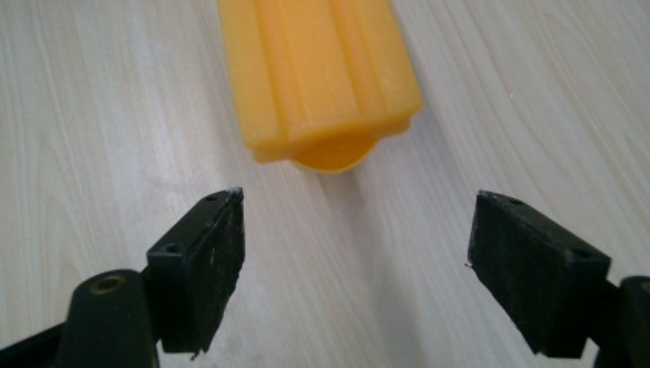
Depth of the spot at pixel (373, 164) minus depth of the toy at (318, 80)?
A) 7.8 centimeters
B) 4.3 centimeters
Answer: A
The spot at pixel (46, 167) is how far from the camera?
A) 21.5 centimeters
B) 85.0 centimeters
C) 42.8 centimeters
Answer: A
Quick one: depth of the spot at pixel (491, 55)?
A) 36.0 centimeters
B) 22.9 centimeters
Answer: B
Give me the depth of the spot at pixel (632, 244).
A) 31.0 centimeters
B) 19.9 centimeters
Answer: B
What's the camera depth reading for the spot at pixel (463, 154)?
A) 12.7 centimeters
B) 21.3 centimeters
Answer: B
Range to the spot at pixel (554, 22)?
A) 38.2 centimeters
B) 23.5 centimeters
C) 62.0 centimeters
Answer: B
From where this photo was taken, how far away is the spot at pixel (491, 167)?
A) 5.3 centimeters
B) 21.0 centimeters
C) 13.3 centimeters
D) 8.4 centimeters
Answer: B
